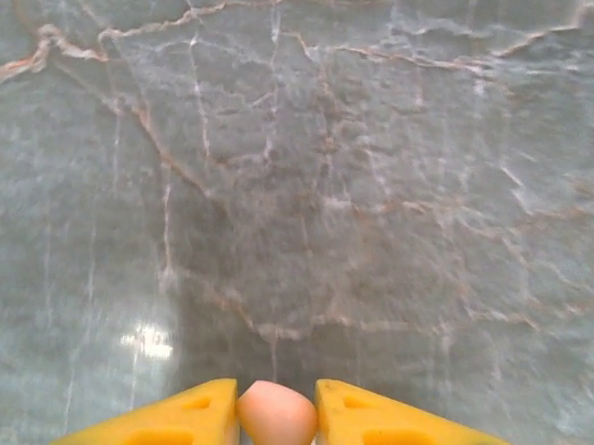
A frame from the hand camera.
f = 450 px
Looking at this photo, what's the depth of the spot at x=289, y=422?

Somewhere near 8.6 cm.

In this picture, how far from the camera is the grey table near x=386, y=191?

9.4 cm or so.

Check which of the spot at x=393, y=375 and the spot at x=224, y=437 is farther from the camera.

I think the spot at x=393, y=375.

